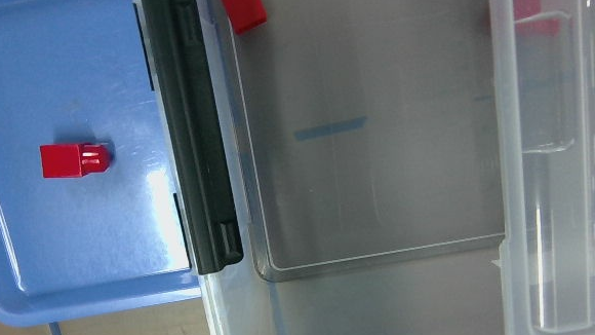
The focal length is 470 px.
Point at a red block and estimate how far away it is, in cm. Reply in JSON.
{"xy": [63, 160], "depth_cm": 44.4}
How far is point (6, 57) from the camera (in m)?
0.453
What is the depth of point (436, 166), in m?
0.479
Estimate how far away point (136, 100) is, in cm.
46.4
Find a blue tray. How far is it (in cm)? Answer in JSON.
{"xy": [42, 66], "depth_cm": 45.6}
